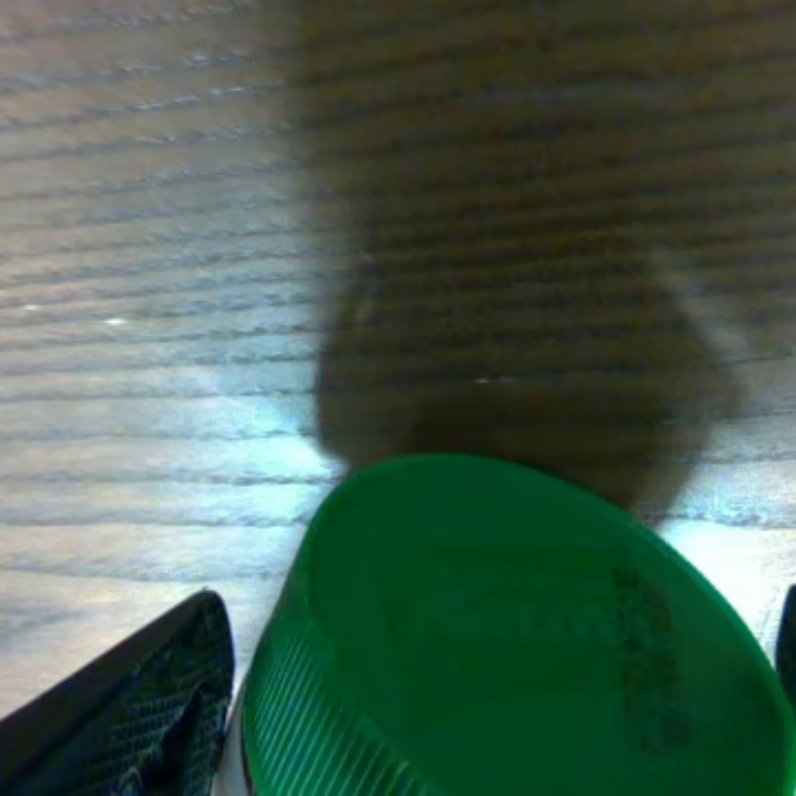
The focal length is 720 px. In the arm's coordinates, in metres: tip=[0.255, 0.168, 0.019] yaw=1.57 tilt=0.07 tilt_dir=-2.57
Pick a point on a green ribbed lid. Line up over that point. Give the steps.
Green ribbed lid: at (507, 653)
Where the gripper would land: (491, 657)
Offset right in the picture ≈ 0.002 m
Offset up in the picture ≈ 0.008 m
Picture right, in the arm's axes = (cos(yaw), sin(yaw)) = (cos(1.57), sin(1.57)) = (0.001, 1.000)
Picture up, in the arm's axes = (-sin(yaw), cos(yaw)) = (-1.000, 0.001)
Move = offset right × picture right + offset up × picture up = 0.002 × (0.001, 1.000) + 0.008 × (-1.000, 0.001) = (-0.008, 0.002) m
Target = tip + move = (0.255, 0.168) + (-0.008, 0.002) = (0.247, 0.170) m
Length of the move = √((-0.008)² + 0.002²) = 0.008 m
Lined up before moving (within 0.02 m)? 0.008 < 0.02, so yes
